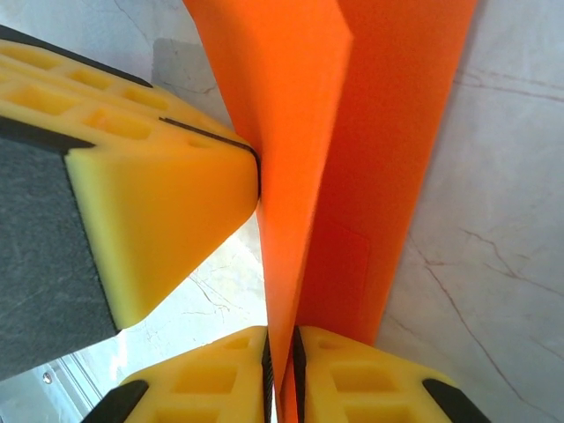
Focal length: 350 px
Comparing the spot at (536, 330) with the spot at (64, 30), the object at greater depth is the spot at (64, 30).
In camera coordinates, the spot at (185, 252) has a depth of 6.7cm.
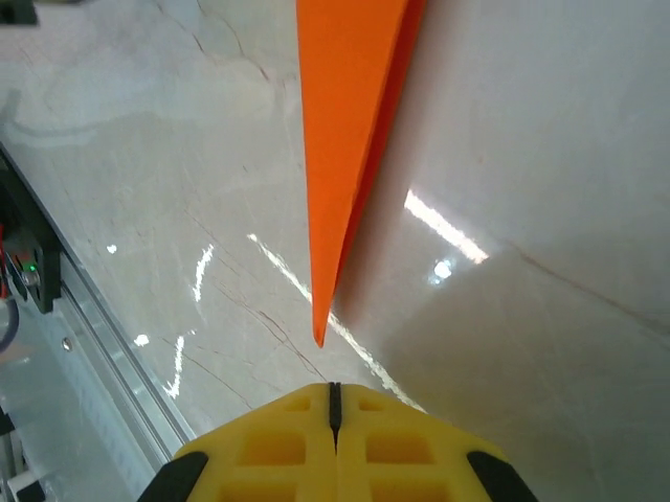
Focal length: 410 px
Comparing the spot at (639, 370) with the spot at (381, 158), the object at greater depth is the spot at (381, 158).
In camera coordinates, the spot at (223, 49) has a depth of 10.8cm.
